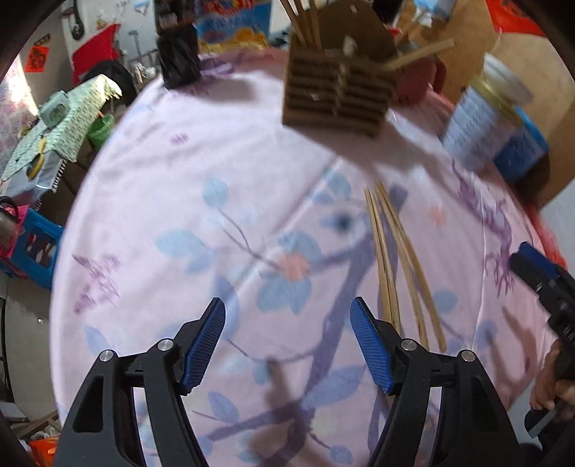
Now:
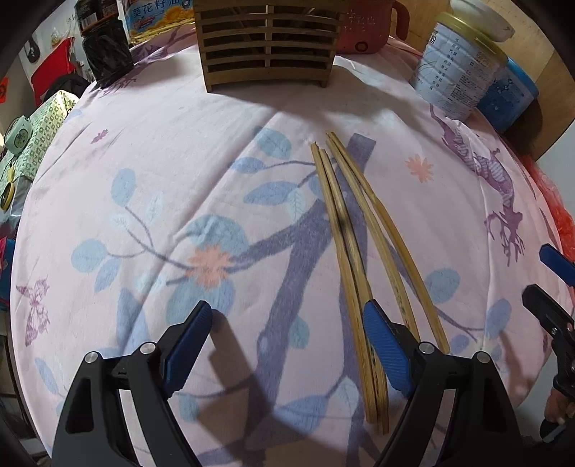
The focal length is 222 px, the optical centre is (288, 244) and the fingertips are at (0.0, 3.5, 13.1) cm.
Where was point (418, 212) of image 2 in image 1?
[433, 249]
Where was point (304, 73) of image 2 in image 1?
[360, 126]
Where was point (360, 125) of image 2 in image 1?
[398, 177]
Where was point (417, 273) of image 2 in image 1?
[428, 292]
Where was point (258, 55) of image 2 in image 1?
[329, 105]
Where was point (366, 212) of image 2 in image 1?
[398, 245]
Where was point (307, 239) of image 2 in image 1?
[359, 257]
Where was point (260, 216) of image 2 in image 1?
[329, 237]
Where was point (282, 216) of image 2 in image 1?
[344, 239]
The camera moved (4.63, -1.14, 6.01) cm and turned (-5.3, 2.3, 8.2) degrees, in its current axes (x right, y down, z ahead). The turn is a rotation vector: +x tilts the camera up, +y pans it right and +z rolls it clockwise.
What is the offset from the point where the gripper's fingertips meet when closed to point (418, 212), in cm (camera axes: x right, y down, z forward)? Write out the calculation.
Match in image 1: (433, 249)
Lens distortion: too large to triangulate
Depth by eye ≈ 15.8 cm
Right of the camera ≈ 10.6 cm
Down from the camera ≈ -2.6 cm
Offset = (right, down, depth) - fingertips = (10.6, -2.6, 15.8) - (0.0, 3.5, 13.1) = (10.6, -6.1, 2.7) cm
If I closed now, would that point be between the fingertips? no
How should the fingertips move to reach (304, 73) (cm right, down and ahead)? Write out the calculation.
Match in image 1: (360, 126)
Lens distortion: too large to triangulate
Depth by eye ≈ 19.1 cm
Right of the camera ≈ 1.7 cm
Down from the camera ≈ -18.9 cm
Offset = (right, down, depth) - fingertips = (1.7, -18.9, 19.1) - (0.0, 3.5, 13.1) = (1.7, -22.4, 6.0) cm
If I closed now, would that point be between the fingertips? no
